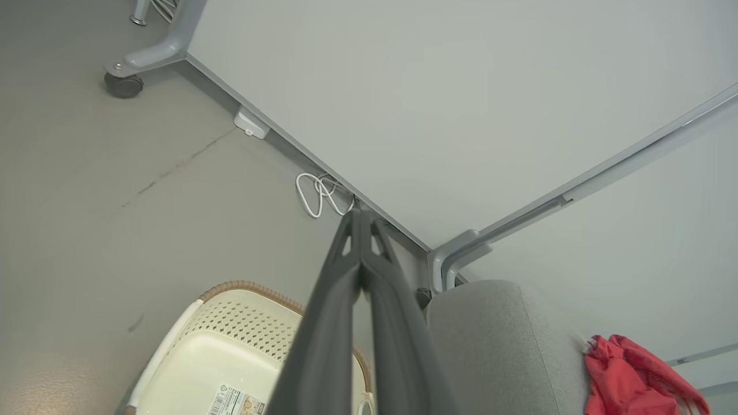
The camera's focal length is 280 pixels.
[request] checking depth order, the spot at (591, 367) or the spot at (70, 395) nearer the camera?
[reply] spot at (70, 395)
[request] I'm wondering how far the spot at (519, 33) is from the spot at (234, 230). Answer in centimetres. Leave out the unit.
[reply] 72
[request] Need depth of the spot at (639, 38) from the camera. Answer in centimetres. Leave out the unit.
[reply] 53
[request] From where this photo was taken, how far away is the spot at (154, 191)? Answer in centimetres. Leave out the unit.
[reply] 53
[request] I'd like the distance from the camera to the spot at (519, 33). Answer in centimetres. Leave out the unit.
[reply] 56
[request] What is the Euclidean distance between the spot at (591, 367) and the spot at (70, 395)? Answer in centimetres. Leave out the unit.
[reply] 78
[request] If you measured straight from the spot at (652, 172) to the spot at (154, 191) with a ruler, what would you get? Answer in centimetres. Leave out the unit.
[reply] 114
